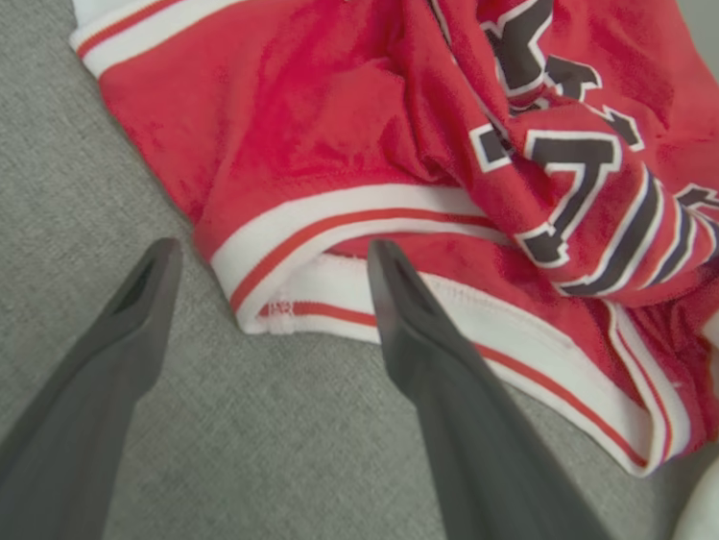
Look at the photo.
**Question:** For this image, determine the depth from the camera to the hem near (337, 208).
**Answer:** Its depth is about 136mm.

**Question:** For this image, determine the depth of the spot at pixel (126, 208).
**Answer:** Its depth is about 113mm.

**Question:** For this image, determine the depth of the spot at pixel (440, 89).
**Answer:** Its depth is about 141mm.

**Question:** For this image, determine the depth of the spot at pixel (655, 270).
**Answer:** Its depth is about 154mm.

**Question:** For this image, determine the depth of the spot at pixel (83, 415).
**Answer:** Its depth is about 62mm.

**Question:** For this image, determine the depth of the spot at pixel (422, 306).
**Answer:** Its depth is about 88mm.

